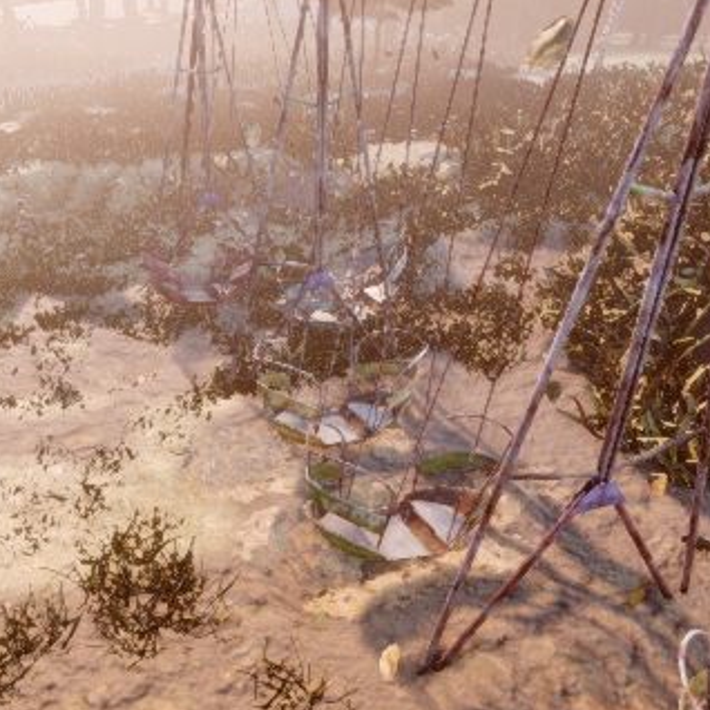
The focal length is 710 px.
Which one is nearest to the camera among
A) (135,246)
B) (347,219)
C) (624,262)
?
(624,262)

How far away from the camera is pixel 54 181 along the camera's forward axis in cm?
2222

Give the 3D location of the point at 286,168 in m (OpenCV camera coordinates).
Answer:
(-2.28, -5.62, 22.83)

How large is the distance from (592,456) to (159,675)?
256 inches

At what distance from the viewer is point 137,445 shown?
386 inches

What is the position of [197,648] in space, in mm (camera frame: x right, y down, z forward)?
(-1538, 2875, 6541)

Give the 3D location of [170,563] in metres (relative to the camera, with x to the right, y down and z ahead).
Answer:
(-2.06, 2.33, 7.54)

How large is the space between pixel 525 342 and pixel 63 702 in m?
9.76

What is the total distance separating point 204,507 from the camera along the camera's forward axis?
9015 millimetres

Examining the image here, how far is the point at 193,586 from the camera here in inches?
281

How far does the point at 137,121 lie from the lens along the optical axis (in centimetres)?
2952

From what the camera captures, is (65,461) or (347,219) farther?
(347,219)

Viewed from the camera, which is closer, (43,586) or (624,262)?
(43,586)

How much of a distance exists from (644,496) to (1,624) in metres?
7.69

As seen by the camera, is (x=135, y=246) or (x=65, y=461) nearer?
(x=65, y=461)

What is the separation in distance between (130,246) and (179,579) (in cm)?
1197

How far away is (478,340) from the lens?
13181mm

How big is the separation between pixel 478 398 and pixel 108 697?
24.7 ft

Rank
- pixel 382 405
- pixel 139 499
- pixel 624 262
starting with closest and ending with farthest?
pixel 139 499, pixel 382 405, pixel 624 262

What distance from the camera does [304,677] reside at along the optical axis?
639 centimetres

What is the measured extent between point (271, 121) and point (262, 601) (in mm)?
24199

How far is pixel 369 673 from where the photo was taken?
6.54 metres

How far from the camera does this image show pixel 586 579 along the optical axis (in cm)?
824
